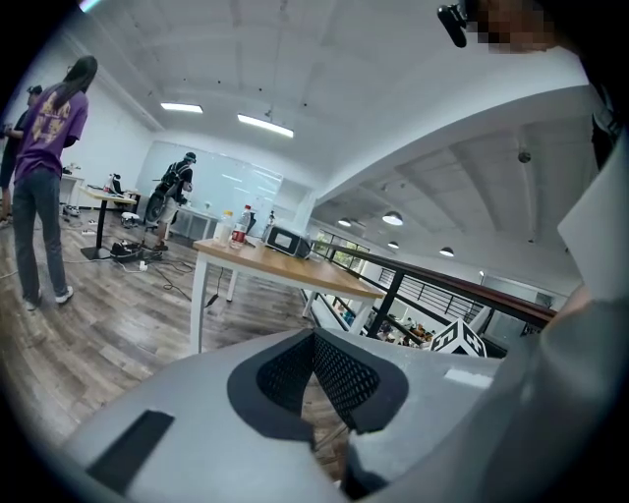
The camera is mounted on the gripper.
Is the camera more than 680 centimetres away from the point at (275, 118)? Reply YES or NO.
NO

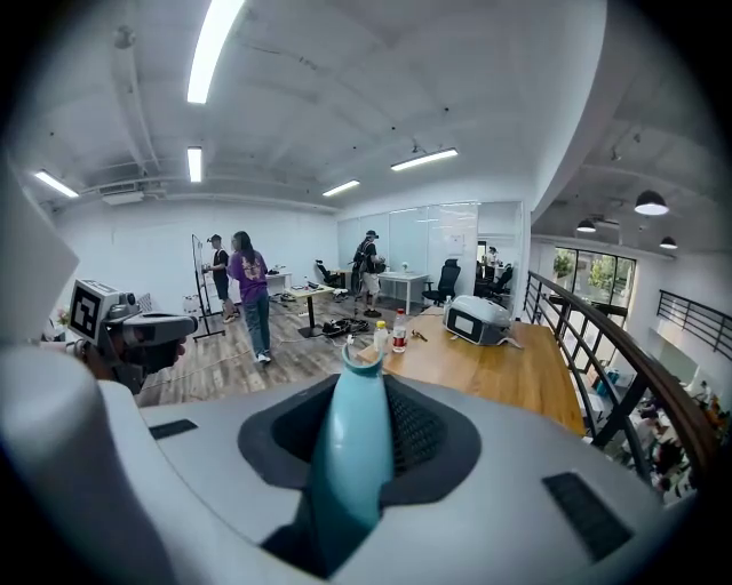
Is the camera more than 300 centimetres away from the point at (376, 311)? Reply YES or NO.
YES

